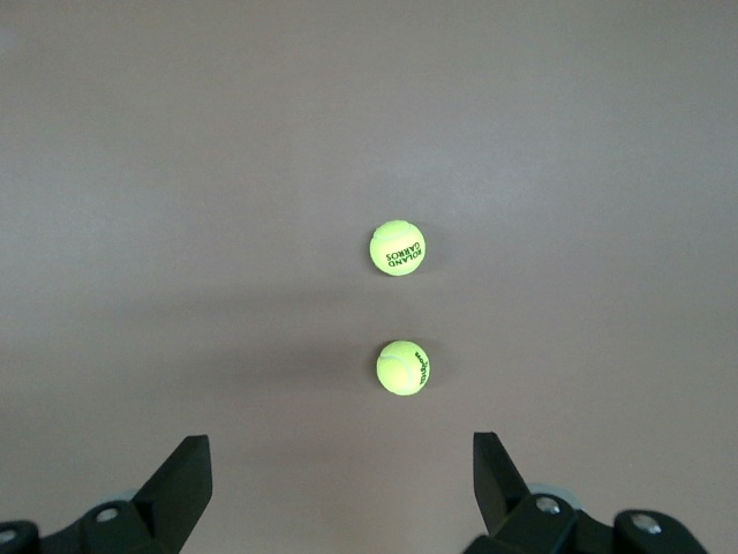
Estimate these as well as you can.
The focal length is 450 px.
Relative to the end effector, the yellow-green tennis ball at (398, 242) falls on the right.
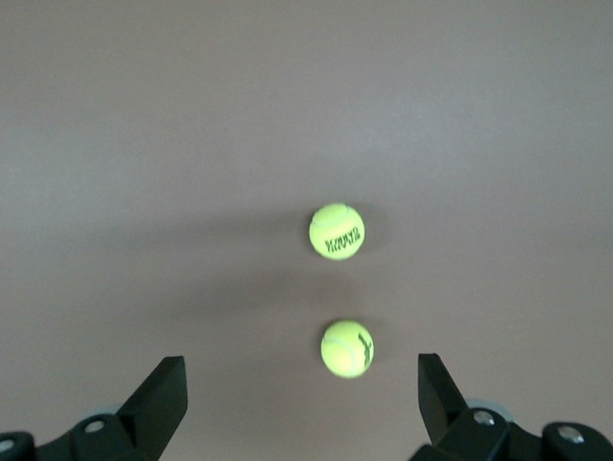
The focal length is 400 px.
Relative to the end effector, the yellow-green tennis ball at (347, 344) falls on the right.
